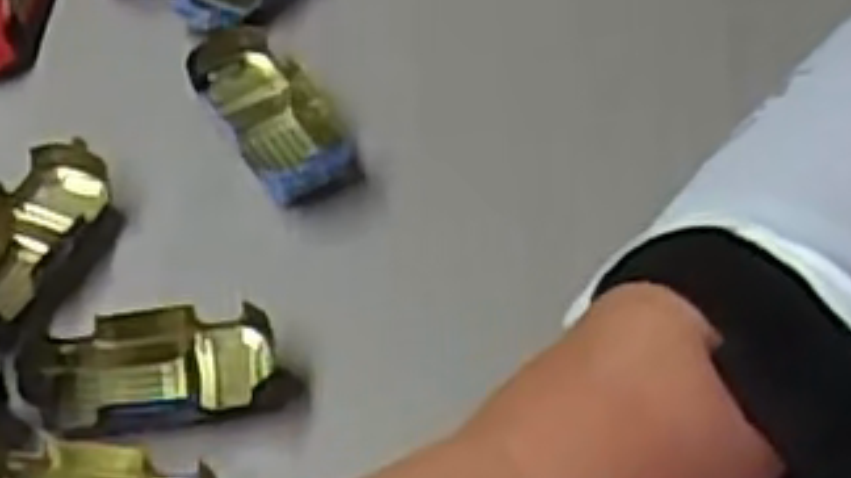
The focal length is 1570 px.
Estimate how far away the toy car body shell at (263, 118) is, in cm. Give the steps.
Endpoints: (218, 30), (334, 194)
Real size ≈ 5.9 cm
Size in the image = sqrt((334 - 218)^2 + (194 - 30)^2) = 201 px
Depth = focal length * real size / size in the image = 1570 * 5.9 / 201 = 46.1 cm
